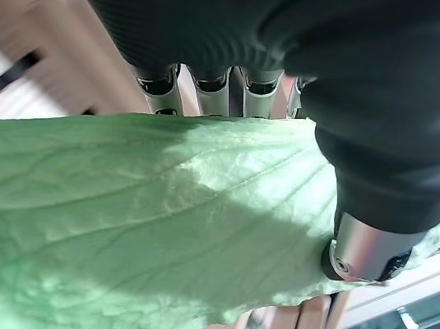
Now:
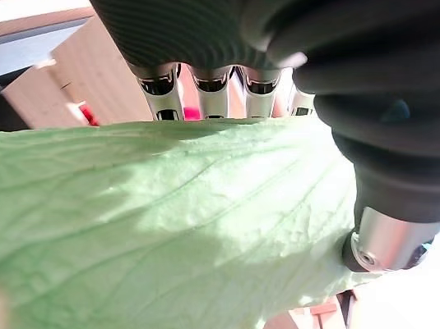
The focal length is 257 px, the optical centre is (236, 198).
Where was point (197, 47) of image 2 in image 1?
on the gripper
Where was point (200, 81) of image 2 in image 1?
on the gripper
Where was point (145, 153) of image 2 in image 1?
moved
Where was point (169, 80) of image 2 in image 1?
on the gripper
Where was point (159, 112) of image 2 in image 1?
on the gripper
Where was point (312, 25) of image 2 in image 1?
on the gripper
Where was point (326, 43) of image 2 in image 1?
on the gripper
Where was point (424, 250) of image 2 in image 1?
on the gripper
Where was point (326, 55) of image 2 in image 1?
on the gripper
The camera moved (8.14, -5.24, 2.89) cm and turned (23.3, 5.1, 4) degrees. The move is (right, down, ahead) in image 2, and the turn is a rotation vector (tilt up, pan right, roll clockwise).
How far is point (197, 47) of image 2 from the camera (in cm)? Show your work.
In image 1: it moves with the camera, so can't triangulate
Depth by eye: about 8.0 cm
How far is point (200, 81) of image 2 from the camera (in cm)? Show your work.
In image 1: it moves with the camera, so can't triangulate
Depth by eye: about 12.4 cm
